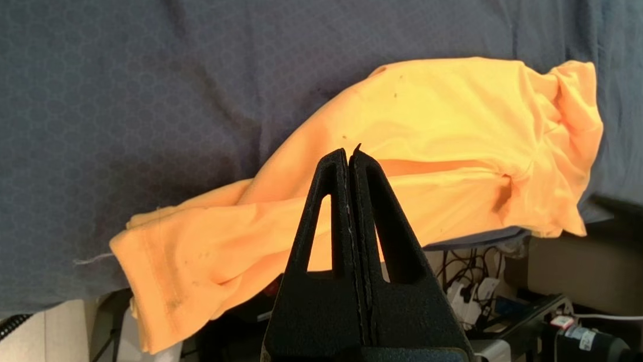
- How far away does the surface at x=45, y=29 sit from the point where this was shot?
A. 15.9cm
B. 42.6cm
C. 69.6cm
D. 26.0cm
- A
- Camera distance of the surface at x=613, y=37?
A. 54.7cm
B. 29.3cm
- A
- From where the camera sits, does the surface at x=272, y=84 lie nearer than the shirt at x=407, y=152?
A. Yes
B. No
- A
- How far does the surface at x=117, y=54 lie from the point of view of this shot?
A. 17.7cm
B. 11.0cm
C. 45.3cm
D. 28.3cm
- A
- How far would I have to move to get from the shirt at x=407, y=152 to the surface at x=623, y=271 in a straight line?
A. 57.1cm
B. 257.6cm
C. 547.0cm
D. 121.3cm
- D
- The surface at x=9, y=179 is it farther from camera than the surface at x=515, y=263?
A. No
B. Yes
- A
